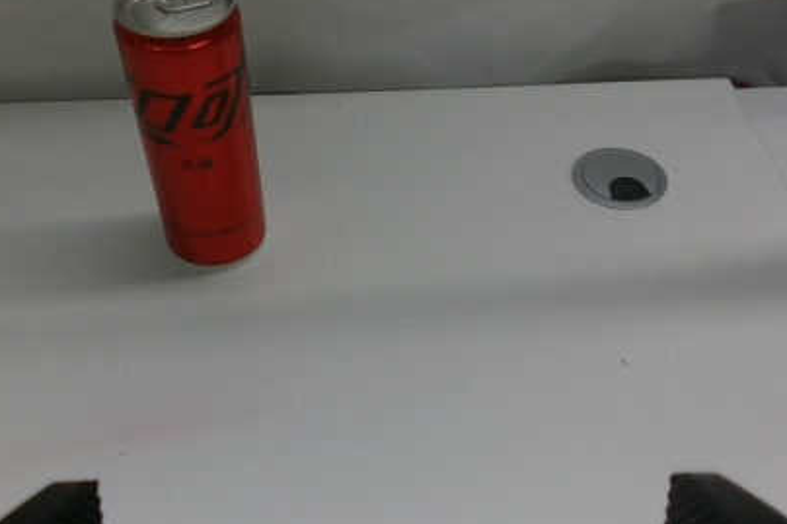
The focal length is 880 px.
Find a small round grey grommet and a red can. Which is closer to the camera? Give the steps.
Small round grey grommet: pixel (618, 174), depth ≈ 54.4 cm
Red can: pixel (178, 12), depth ≈ 38.9 cm
Compare the depths: 38.9 < 54.4
Answer: red can
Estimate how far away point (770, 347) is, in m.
0.449
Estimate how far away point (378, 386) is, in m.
0.432
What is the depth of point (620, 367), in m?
0.441
